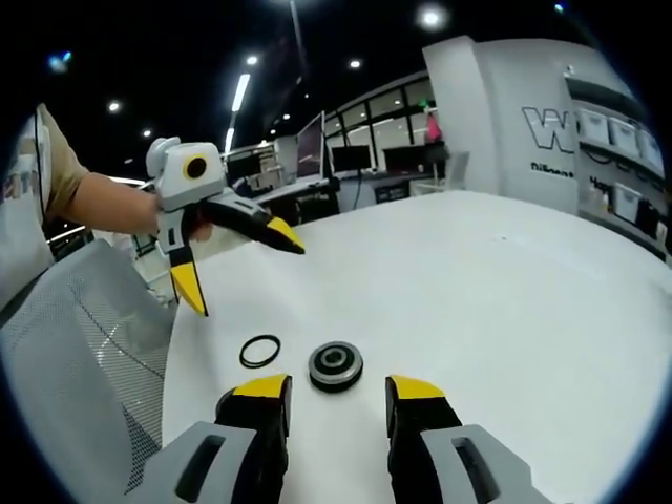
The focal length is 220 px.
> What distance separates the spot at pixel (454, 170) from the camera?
70.9 in
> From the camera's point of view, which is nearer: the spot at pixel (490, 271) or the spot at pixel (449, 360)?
the spot at pixel (449, 360)
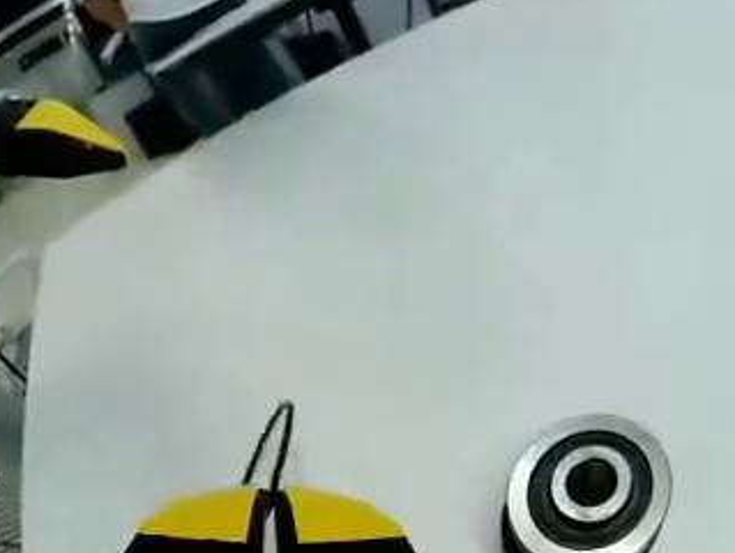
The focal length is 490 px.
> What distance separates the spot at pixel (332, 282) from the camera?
9.0 in
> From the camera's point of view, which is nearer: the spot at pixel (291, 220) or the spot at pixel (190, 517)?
the spot at pixel (190, 517)
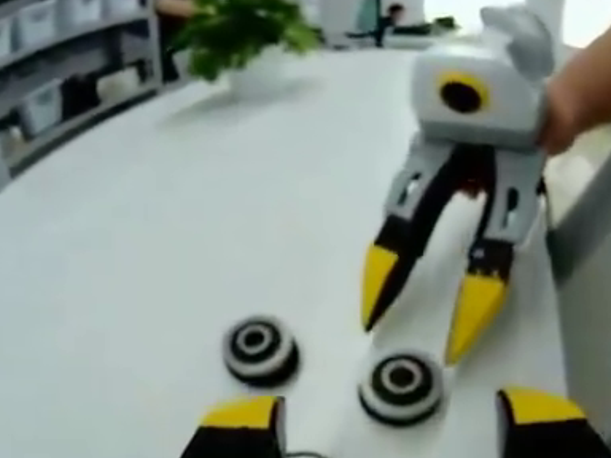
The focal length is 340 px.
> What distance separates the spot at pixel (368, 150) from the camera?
16.9 in
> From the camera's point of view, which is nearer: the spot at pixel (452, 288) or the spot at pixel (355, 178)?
the spot at pixel (452, 288)
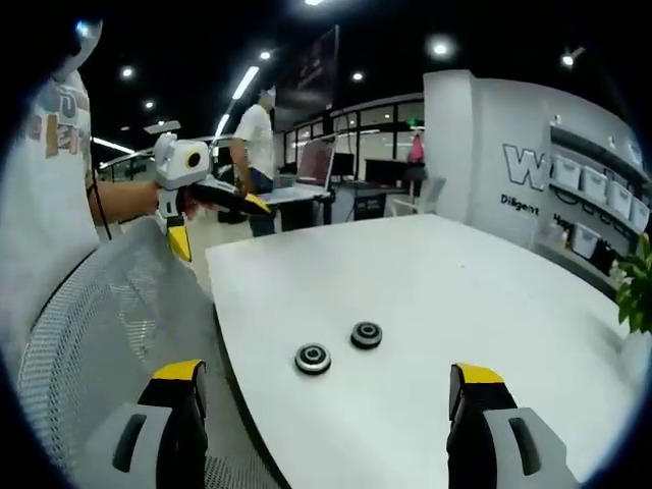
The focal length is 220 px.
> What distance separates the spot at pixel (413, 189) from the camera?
91.8 in
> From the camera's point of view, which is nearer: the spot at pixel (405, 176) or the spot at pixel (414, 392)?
the spot at pixel (414, 392)
